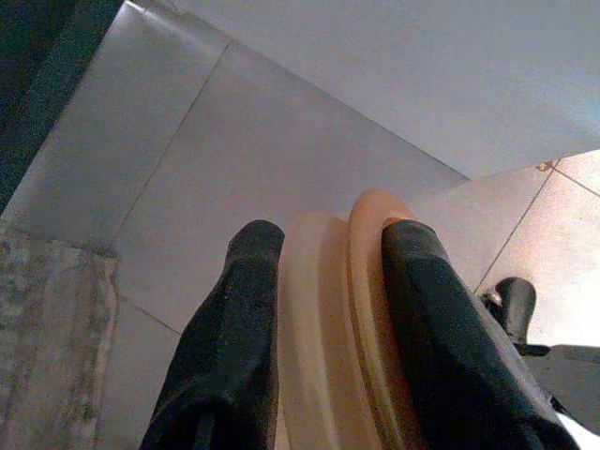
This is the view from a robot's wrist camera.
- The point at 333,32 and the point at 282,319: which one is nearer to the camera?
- It looks like the point at 282,319 is nearer.
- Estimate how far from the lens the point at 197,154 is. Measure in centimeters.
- Close to 68.3 centimeters.
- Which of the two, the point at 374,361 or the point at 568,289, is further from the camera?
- The point at 568,289 is further.
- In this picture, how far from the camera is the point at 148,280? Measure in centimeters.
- Depth: 68.7 centimeters.
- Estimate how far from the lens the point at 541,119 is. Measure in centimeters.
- The camera is 35.1 centimeters from the point at 541,119.
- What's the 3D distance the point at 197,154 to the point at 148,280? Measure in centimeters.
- It comes to 24.4 centimeters.
